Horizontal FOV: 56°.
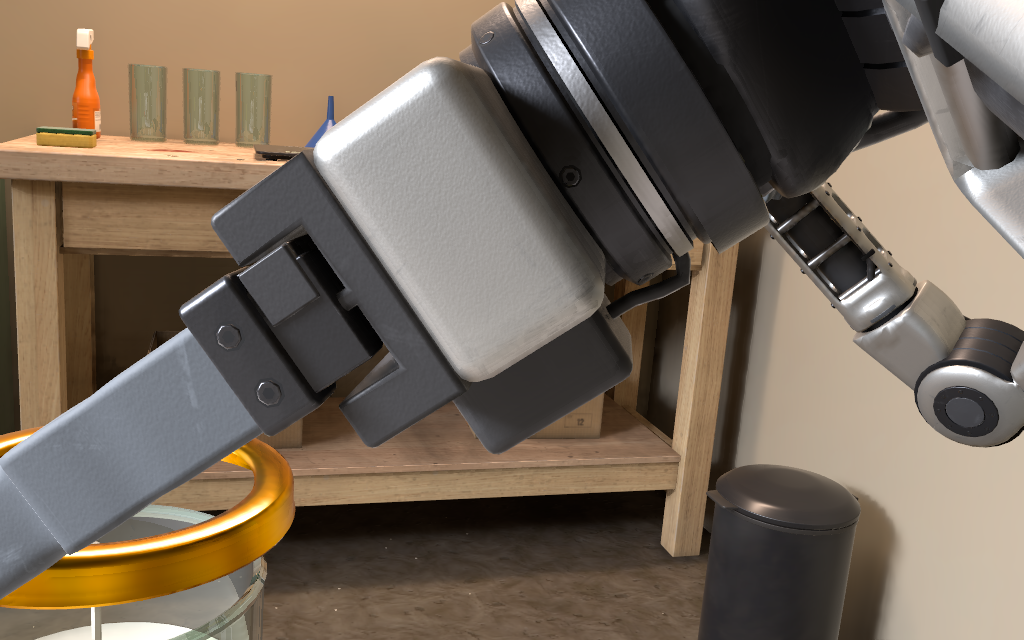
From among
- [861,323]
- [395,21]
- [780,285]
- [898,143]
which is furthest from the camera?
[395,21]

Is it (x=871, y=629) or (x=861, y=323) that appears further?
(x=871, y=629)

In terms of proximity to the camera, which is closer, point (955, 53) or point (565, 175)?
point (955, 53)

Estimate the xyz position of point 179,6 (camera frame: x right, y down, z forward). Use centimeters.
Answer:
(-74.9, -70.6, 216.5)

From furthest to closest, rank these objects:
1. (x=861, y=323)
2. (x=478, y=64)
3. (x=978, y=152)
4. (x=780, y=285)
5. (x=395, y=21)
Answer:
(x=395, y=21), (x=780, y=285), (x=861, y=323), (x=478, y=64), (x=978, y=152)

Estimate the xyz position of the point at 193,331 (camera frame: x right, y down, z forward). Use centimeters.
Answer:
(-5.1, 0.2, 15.4)

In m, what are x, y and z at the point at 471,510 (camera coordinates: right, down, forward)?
(-0.101, 0.477, 2.408)

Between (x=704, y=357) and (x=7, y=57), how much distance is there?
1.661 m

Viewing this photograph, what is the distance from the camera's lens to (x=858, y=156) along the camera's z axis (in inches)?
72.35

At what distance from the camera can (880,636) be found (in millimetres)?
1764

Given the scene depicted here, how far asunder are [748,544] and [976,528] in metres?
0.358

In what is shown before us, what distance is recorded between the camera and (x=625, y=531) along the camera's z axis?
2.355 meters

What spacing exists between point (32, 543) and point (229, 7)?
2.230 metres

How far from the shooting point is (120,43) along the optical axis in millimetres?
2150

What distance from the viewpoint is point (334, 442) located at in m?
2.110

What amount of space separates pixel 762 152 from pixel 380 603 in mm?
1883

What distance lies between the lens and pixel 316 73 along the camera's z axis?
2.280 m

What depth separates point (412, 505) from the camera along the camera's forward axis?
2.411 meters

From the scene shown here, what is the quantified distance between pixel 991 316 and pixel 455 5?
142.8cm

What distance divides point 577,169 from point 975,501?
5.216 feet

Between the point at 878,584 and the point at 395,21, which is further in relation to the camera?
the point at 395,21

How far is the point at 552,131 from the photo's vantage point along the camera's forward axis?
16.9 cm

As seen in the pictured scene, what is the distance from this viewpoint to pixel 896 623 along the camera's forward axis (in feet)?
5.651
